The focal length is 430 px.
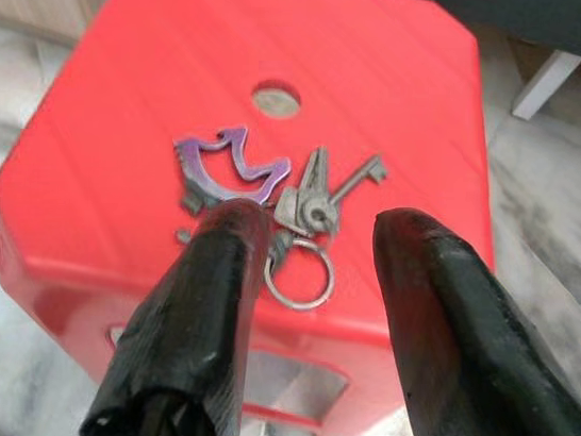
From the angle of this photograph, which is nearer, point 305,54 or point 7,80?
point 305,54

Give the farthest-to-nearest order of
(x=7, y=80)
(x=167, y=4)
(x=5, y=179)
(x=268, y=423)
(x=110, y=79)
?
1. (x=7, y=80)
2. (x=268, y=423)
3. (x=167, y=4)
4. (x=110, y=79)
5. (x=5, y=179)

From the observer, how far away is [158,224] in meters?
0.202

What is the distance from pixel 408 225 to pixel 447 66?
23.6cm

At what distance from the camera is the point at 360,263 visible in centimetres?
20.3

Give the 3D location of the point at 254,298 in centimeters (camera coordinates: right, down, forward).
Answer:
(-0.6, 1.4, 7.5)

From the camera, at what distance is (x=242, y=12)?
0.286 m

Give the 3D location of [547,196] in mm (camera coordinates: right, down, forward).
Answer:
(491, -42, 805)

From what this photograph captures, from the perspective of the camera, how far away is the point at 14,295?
21.2 centimetres

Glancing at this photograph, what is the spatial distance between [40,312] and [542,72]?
2.811 feet

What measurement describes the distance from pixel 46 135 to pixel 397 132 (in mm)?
193

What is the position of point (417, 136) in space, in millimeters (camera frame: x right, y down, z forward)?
(75, -48, 248)

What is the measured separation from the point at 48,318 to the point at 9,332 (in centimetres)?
43.3

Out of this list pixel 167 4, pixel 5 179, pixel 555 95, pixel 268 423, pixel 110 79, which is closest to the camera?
pixel 5 179

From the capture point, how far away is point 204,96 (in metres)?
0.245

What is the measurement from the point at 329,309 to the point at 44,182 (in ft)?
0.497

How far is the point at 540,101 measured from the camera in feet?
2.626

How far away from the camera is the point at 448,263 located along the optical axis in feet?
0.222

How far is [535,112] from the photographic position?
824 millimetres

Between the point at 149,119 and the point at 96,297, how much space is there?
98 mm

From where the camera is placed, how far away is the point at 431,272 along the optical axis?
68 mm

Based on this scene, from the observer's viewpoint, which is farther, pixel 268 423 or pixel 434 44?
pixel 268 423

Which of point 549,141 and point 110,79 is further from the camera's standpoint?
point 549,141
